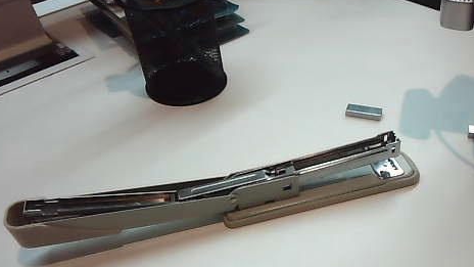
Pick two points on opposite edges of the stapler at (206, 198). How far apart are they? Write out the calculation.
Physical span ≈ 28.9 cm
Edges: (14, 235), (411, 160)
Span in pixels = √((411 - 14)² + (235 - 160)²) = 404 px
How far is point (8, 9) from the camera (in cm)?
53.7
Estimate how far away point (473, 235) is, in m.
0.333
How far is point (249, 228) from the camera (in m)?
0.342
